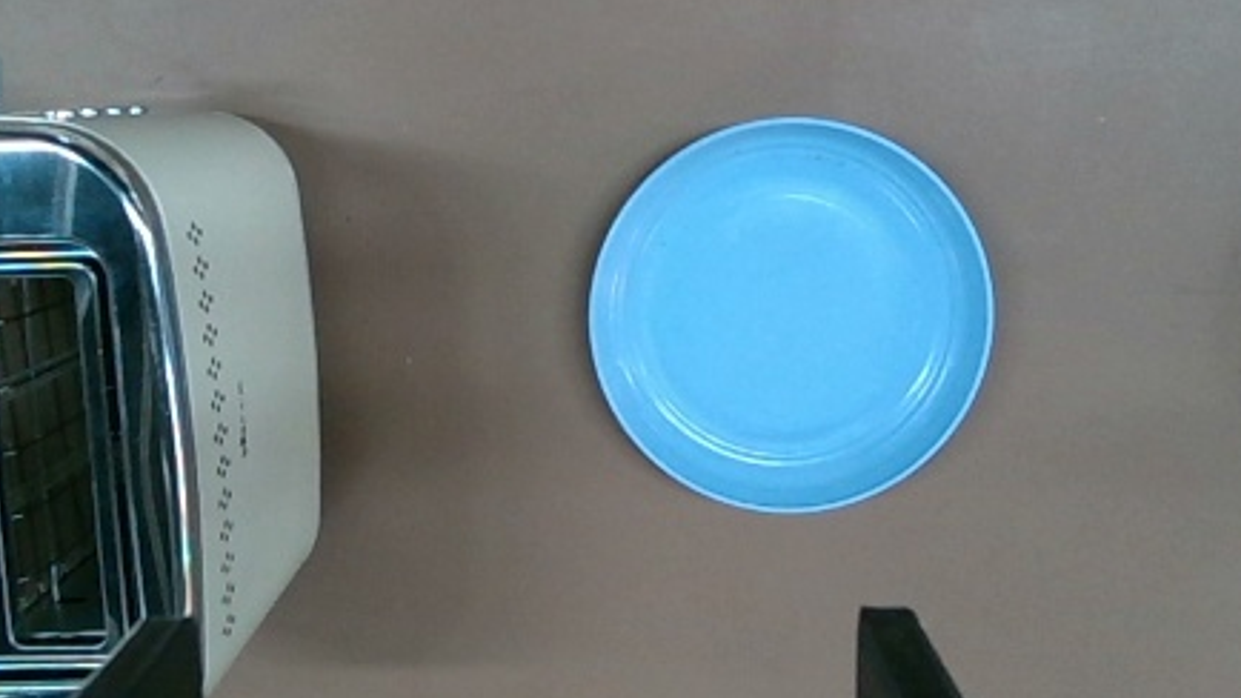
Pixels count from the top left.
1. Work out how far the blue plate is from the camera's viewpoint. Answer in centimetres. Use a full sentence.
The distance from the camera to the blue plate is 56.1 centimetres.
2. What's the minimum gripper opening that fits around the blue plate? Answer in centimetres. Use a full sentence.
Side to side, the width of the blue plate is about 19.9 centimetres.
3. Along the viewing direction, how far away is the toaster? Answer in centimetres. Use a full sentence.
The estimated depth of the toaster from the camera is 38.8 centimetres.
